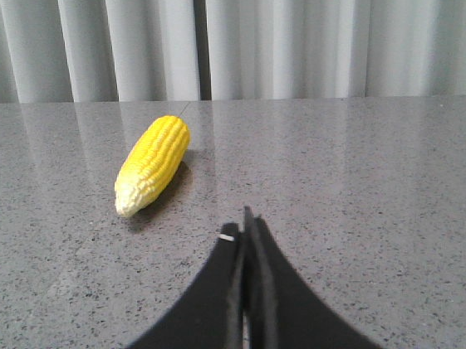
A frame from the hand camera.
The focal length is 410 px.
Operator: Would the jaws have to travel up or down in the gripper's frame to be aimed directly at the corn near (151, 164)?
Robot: down
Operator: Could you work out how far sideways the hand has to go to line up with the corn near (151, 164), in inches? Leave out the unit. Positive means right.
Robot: -3.2
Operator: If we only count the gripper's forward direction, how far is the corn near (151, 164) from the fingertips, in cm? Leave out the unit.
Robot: 23.2
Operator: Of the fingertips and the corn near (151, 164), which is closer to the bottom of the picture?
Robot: the fingertips
